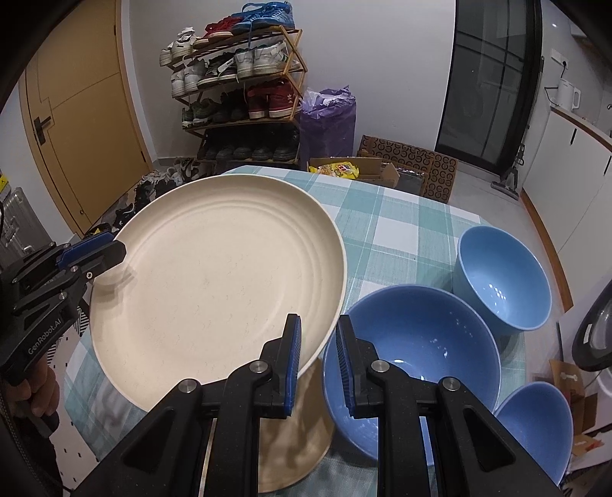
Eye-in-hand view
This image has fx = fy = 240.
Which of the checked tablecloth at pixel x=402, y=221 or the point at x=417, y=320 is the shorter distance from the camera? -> point at x=417, y=320
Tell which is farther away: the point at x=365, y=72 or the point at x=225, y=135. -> point at x=225, y=135
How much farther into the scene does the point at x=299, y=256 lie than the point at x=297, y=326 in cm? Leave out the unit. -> 5.9
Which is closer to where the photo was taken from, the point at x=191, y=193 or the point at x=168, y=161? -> point at x=191, y=193
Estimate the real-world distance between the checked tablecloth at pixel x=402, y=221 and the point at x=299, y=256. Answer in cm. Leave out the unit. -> 30.2
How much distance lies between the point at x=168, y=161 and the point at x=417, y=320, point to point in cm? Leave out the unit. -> 217.9
